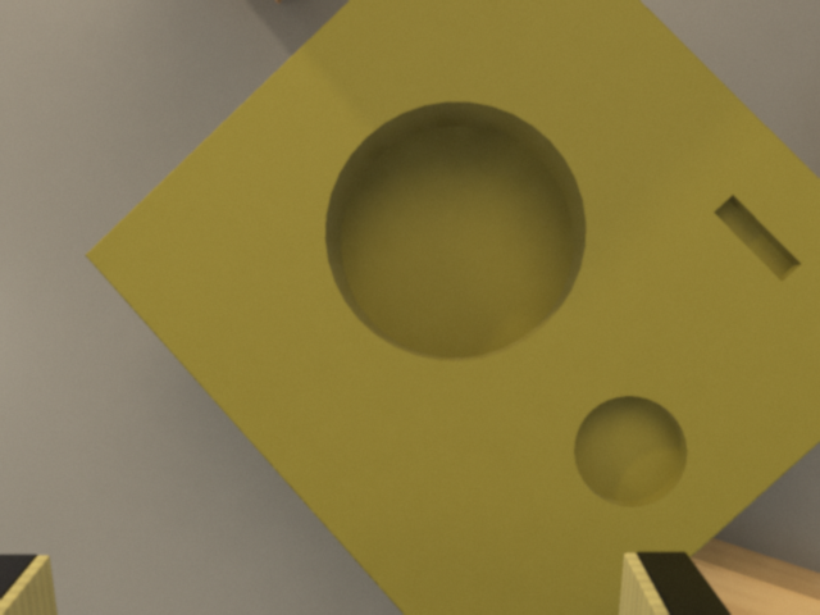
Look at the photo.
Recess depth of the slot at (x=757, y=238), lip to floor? Approximately 4 millimetres
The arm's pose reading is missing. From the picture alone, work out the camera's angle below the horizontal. Approximately 85 degrees
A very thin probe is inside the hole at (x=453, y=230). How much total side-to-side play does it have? Approximately 54 millimetres
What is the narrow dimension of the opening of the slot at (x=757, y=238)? Approximately 5 millimetres
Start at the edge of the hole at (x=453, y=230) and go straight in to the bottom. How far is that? Approximately 19 millimetres
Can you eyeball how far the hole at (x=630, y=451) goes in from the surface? Approximately 5 millimetres
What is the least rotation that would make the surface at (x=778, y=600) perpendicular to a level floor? Approximately 90 degrees
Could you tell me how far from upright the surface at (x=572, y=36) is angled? Approximately 90 degrees
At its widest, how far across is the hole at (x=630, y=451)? Approximately 22 millimetres
